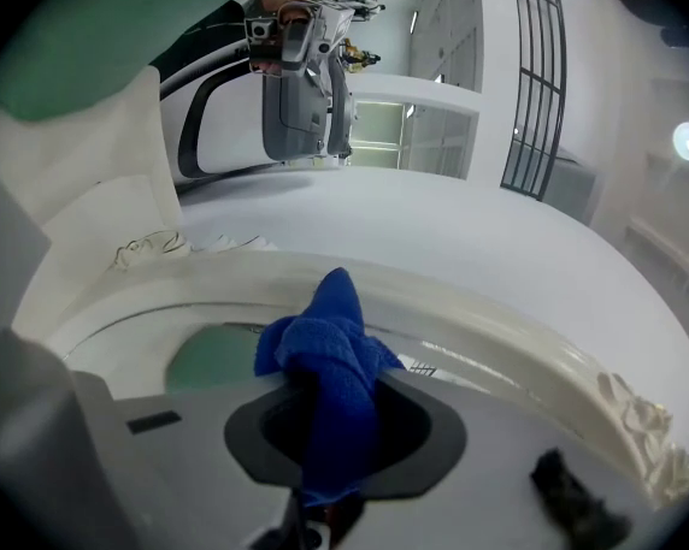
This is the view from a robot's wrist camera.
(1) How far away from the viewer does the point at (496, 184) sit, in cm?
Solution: Somewhere near 159.3 cm.
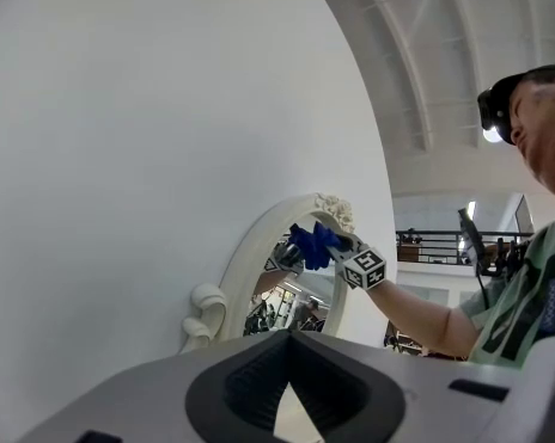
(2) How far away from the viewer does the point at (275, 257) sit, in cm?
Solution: Somewhere near 43.1 cm.
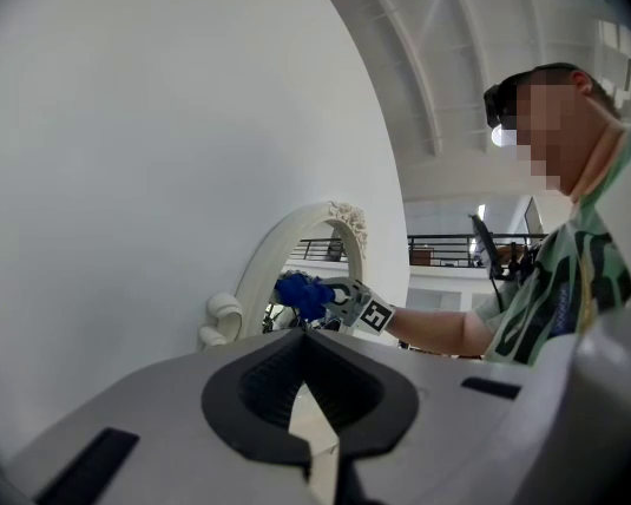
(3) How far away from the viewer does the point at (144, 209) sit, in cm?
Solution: Somewhere near 19.0 cm.
